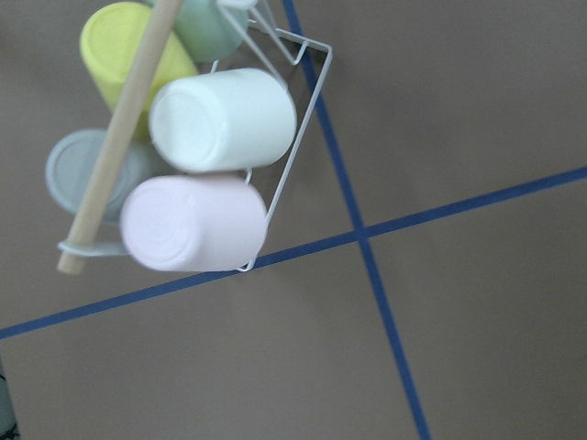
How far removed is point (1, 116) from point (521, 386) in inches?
21.87

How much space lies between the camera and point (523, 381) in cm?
35.6

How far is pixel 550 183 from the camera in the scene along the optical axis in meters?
0.355

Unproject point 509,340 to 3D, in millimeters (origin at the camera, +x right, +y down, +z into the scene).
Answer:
(181, 99, 358)

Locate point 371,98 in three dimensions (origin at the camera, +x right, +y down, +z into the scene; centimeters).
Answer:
(6.9, -11.0, 37.8)

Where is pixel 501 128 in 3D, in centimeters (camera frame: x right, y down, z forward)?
(17.6, -7.9, 36.1)

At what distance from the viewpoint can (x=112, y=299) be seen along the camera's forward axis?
0.414 m

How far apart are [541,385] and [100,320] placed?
40.1 cm

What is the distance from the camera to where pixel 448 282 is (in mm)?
366

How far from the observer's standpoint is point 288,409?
38.6 cm

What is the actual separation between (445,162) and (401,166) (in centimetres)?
3.7

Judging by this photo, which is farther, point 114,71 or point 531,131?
point 531,131

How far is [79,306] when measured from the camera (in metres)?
0.419

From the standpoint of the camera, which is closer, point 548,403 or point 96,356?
point 548,403

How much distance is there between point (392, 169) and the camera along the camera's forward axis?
14.76 inches

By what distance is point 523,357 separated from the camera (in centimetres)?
35.6

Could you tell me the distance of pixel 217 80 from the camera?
0.770 ft

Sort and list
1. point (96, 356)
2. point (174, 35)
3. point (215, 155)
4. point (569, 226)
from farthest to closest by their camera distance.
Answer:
point (96, 356) → point (569, 226) → point (174, 35) → point (215, 155)

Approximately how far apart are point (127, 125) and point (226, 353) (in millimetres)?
246

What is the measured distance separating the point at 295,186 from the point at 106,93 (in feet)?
0.590

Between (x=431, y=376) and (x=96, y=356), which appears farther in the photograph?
(x=96, y=356)

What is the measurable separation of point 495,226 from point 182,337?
29.8cm

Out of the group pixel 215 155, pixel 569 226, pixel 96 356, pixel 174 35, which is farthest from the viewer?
pixel 96 356
